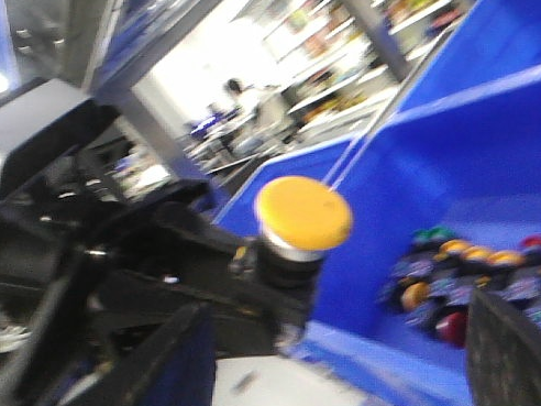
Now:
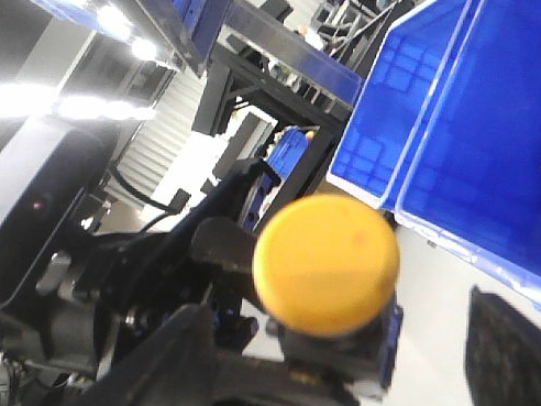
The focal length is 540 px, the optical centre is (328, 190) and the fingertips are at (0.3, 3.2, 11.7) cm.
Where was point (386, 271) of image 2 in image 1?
[345, 225]
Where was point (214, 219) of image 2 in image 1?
[177, 203]
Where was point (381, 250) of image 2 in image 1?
[343, 214]
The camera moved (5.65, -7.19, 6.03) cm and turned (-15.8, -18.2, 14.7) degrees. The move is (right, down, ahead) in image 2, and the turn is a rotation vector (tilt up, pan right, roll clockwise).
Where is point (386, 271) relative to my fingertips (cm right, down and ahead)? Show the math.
Same point in image 1: (345, 225)
Lens distortion: small
Corrected for the turn = (345, 225) rotated by (15.8, 18.2, -14.7) degrees = (515, 42)
Parallax in y = 42 − 271 = -229 px
Pixels from centre = 42 − 190 = -148 px
Depth = (focal length × move down − pixels from centre × move ahead) / parallax = (540 × (-7.19) − (-148) × 6.03) / (-229) = (-3882.6 − (-892.44)) / (-229) = -2990.16 / (-229) = 13.1 cm
Right of the camera = (x − centre x) × depth / focal length = (386 − 328) × 13.1 / 540 = 1.4 cm
Down from the camera = (y − centre y) × depth / focal length = (271 − 190) × 13.1 / 540 = 2.0 cm
Offset = (right, down, depth) − fingertips = (1.4, 2.0, 13.1) − (0.3, 3.2, 11.7) = (1.1, -1.2, 1.4) cm
Is that point where the fingertips would close? no
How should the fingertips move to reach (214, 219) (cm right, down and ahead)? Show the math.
Same point in image 1: (177, 203)
Lens distortion: small
Corrected for the turn = (177, 203) rotated by (15.8, 18.2, -14.7) degrees = (339, 70)
Parallax in y = 70 − 219 = -149 px
Pixels from centre = 70 − 190 = -120 px
Depth = (focal length × move down − pixels from centre × move ahead) / parallax = (540 × (-7.19) − (-120) × 6.03) / (-149) = (-3882.6 − (-723.6)) / (-149) = -3159 / (-149) = 21.2 cm
Right of the camera = (x − centre x) × depth / focal length = (214 − 328) × 21.2 / 540 = -4.5 cm
Down from the camera = (y − centre y) × depth / focal length = (219 − 190) × 21.2 / 540 = 1.1 cm
Offset = (right, down, depth) − fingertips = (-4.5, 1.1, 21.2) − (0.3, 3.2, 11.7) = (-4.8, -2.1, 9.5) cm
Is that point where the fingertips would close? no
